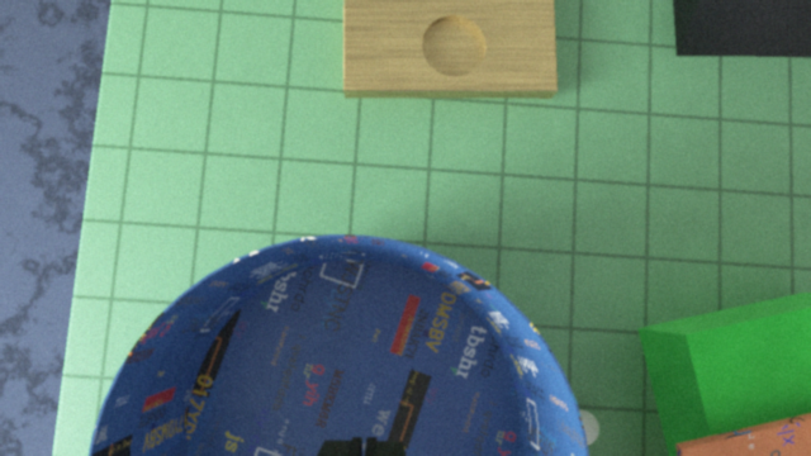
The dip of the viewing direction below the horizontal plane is 83°.
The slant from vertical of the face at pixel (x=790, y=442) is 69°.
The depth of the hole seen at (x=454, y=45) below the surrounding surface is 0.6cm.
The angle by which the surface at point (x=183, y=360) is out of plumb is 2°.
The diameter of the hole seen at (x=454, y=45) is 3.8cm.
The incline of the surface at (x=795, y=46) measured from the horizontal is 54°.
